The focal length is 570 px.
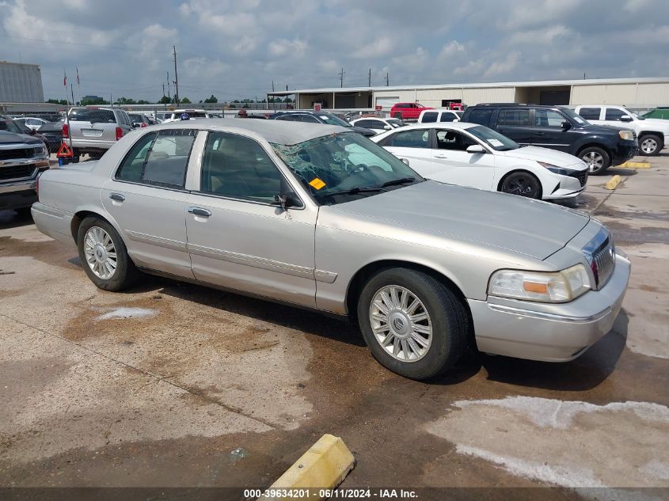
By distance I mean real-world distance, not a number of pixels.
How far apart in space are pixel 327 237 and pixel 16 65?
48.3 metres

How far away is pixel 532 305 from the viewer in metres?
3.26

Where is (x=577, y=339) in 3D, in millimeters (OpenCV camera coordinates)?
(1387, 511, 3250)

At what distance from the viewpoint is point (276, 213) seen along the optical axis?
4078 mm

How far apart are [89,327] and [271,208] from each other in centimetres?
189

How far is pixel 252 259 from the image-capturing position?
167 inches

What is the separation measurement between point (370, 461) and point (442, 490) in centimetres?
39

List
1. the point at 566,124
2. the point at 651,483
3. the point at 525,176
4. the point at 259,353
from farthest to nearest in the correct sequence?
the point at 566,124, the point at 525,176, the point at 259,353, the point at 651,483

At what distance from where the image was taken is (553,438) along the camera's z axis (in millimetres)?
3107

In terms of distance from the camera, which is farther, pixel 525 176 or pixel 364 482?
pixel 525 176

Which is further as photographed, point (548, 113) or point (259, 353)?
point (548, 113)

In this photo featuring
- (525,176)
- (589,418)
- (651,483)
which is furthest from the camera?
(525,176)

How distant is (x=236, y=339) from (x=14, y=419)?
5.20 ft

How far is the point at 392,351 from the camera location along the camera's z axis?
3791 mm

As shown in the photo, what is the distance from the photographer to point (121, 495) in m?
2.68

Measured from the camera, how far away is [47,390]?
3660 mm

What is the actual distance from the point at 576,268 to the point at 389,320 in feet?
3.87

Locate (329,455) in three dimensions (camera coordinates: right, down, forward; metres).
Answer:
(-0.02, 1.01, 2.79)

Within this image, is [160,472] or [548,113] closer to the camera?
[160,472]

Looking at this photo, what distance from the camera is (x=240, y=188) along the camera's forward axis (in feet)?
14.4

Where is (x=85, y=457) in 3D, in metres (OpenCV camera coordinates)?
(-1.30, 1.09, 2.98)

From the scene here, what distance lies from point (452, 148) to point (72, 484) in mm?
8398

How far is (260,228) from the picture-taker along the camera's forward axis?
13.6 ft
